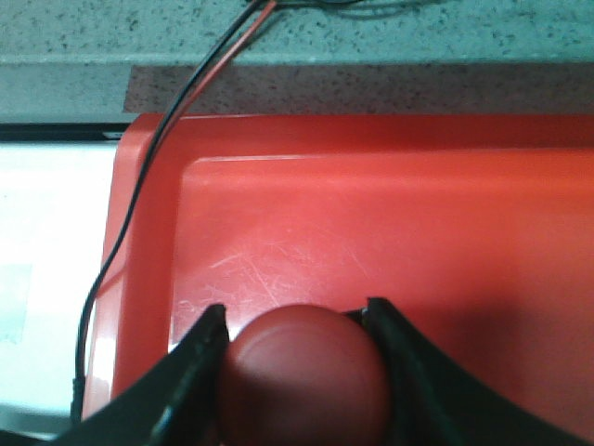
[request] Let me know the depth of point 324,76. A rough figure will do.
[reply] approx. 6 inches
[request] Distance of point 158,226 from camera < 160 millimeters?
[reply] no
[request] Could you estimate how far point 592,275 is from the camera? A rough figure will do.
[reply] approx. 8 inches
